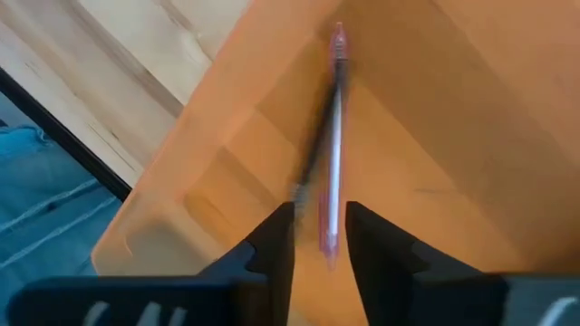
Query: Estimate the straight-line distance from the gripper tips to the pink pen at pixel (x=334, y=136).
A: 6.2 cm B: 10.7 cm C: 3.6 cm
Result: A
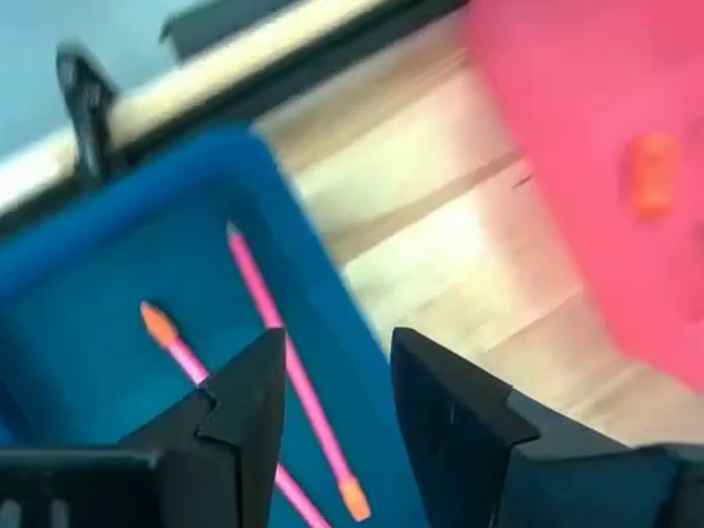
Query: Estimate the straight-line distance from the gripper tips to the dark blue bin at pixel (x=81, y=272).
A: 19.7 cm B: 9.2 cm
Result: A
